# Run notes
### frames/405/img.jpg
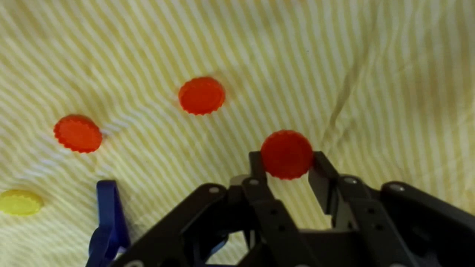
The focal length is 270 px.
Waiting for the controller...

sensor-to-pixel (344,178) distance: 0.128 m
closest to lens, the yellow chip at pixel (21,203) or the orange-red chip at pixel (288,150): the orange-red chip
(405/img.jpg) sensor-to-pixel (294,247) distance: 0.078 m
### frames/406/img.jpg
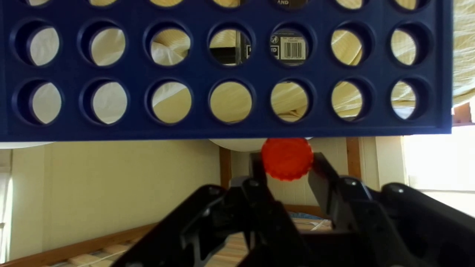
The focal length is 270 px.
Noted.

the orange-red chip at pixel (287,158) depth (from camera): 0.161 m
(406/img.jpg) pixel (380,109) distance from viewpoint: 0.169 m
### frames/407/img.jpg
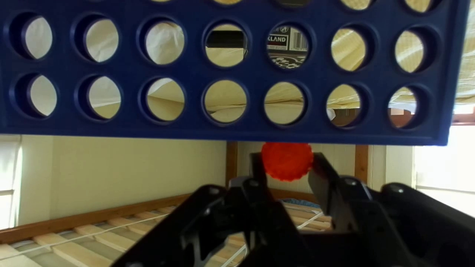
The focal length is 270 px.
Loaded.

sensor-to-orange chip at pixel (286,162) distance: 0.157 m
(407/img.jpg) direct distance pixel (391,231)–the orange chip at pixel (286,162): 0.074 m
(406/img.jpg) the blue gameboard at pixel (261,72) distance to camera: 0.166 m
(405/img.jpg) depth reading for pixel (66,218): 0.252 m
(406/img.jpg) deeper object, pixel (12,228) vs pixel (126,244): pixel (126,244)
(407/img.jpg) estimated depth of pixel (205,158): 2.063 m
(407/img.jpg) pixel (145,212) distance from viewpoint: 1.567 m
